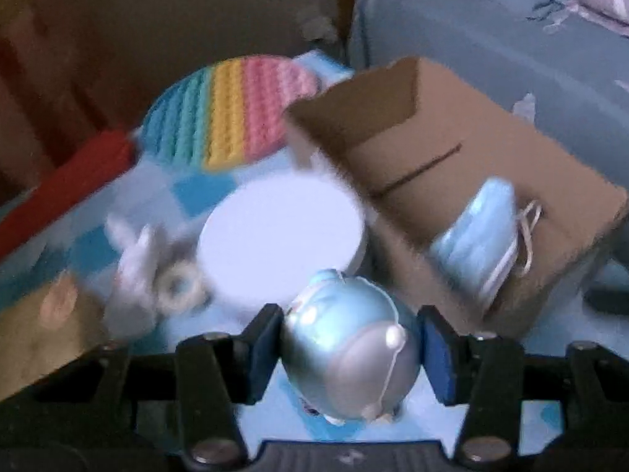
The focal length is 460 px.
To grasp the small blue round toy seen at (x=350, y=341), the gripper must open about 0.044 meters.
Along the camera's viewing axis, the small blue round toy seen at (x=350, y=341) is 0.121 meters out.
